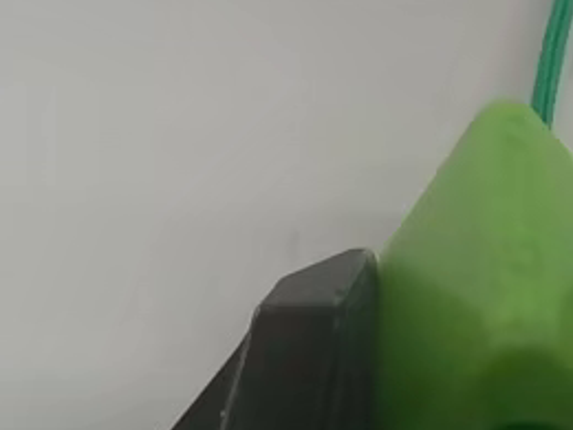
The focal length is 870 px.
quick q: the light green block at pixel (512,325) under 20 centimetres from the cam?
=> yes
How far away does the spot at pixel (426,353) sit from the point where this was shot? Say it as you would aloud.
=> eight centimetres
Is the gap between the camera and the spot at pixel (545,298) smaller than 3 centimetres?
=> no
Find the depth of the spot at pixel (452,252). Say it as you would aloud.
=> nine centimetres
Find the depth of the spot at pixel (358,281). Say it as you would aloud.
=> eight centimetres
